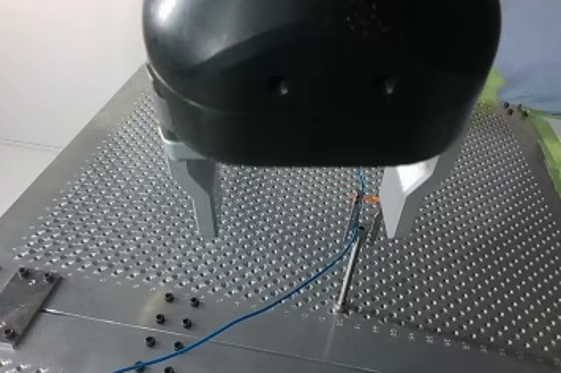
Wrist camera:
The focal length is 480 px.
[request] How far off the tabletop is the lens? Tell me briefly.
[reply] The lens's height over the tabletop is 43.8 centimetres.
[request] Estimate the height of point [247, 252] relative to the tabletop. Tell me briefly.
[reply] Relative to the tabletop, the height of point [247, 252] is 0.0 centimetres.
